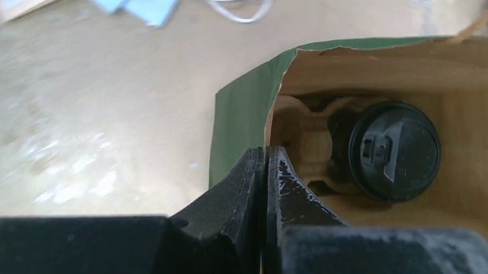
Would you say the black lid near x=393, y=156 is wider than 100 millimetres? no
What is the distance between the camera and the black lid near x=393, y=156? 297 millimetres
